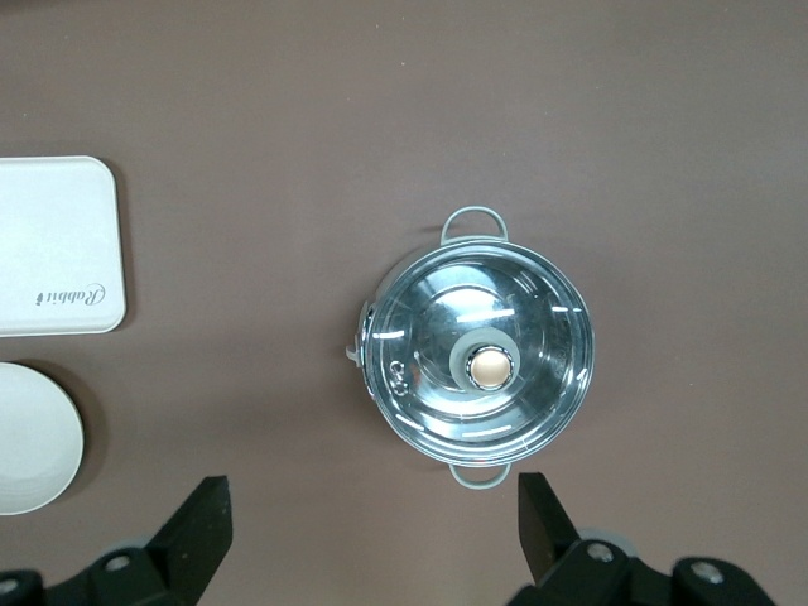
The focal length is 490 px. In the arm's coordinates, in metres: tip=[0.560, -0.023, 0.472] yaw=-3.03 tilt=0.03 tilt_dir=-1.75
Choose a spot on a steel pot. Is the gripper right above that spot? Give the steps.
Steel pot: pixel (472, 350)
Spot straight below the gripper: (391, 328)
Offset right in the picture ≈ 0.079 m
Offset up in the picture ≈ -0.010 m
Picture right, in the arm's axes = (cos(yaw), sin(yaw)) = (cos(-3.03), sin(-3.03)) = (-0.994, -0.111)
Picture up, in the arm's axes = (-sin(yaw), cos(yaw)) = (0.111, -0.994)
Move = offset right × picture right + offset up × picture up = 0.079 × (-0.994, -0.111) + (-0.010) × (0.111, -0.994) = (-0.080, 0.001) m
New position = tip + move = (0.560, -0.023) + (-0.080, 0.001) = (0.480, -0.022) m
Length of the move = √((-0.080)² + 0.001²) = 0.080 m
Lined up (within 0.02 m)? 0.080 ≥ 0.02, so no
